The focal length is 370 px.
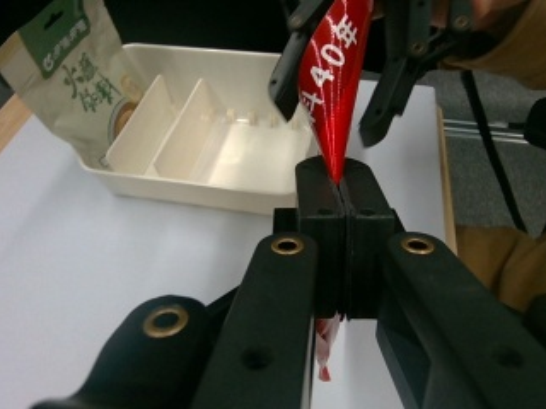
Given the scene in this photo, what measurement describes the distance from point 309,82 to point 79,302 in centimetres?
32.2

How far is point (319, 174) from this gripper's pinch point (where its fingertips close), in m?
0.005

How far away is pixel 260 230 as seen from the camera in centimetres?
36.5

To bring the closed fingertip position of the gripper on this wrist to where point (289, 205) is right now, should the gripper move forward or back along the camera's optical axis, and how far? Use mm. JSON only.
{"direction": "forward", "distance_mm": 235}

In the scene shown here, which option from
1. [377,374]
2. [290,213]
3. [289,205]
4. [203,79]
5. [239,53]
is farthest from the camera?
[203,79]

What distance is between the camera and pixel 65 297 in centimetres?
34.6

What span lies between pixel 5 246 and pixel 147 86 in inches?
8.51

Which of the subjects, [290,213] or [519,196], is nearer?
[290,213]

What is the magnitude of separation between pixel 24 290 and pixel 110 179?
124 mm

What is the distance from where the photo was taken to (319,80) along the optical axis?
103 millimetres

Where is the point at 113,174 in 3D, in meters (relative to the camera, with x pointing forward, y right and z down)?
(0.358, -0.147, -0.028)

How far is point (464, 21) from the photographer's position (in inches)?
6.40

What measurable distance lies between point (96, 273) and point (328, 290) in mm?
322

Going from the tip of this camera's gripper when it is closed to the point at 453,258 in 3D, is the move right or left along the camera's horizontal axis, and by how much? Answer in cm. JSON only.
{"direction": "right", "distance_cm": 2.1}

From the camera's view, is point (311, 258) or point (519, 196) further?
point (519, 196)

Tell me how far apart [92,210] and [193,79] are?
0.175 metres

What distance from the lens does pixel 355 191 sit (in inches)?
3.78

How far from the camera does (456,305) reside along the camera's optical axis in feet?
0.190

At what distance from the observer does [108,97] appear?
0.383 m

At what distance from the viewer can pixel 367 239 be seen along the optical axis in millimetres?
85

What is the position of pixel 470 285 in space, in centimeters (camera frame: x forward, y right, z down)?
(6.2, 3.5, 1.4)

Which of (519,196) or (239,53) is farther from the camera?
(519,196)

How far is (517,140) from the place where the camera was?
1239mm

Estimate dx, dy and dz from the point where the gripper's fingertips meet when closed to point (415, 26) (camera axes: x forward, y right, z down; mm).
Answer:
(60, 52, -79)

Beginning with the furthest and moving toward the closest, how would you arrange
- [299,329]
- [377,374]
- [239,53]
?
[239,53] → [377,374] → [299,329]

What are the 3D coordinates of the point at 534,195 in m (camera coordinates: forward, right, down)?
(1.106, 0.836, -0.030)
